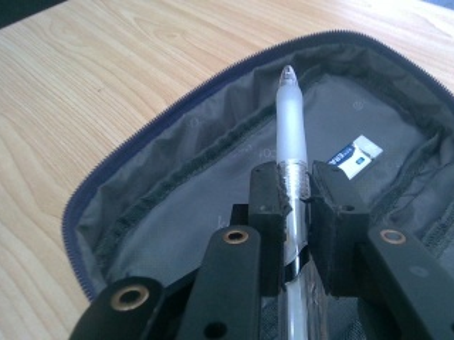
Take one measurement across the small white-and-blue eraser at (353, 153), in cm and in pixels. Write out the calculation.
Actual span ≈ 1.6 cm
Edge pixels: (347, 146), (365, 166)
Apparent span = √((365 − 347)² + (166 − 146)²) = 27 px
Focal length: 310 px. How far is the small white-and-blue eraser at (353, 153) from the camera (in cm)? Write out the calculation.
Distance from the camera = focal length × actual span / apparent span = 310 × 1.6 / 27 = 18.4 cm
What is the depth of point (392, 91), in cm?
21.1
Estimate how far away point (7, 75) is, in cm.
27.9
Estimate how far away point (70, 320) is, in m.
0.15
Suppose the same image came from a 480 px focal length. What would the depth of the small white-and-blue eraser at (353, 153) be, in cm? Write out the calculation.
Distance from the camera = focal length × actual span / apparent span = 480 × 1.6 / 27 = 28.4 cm
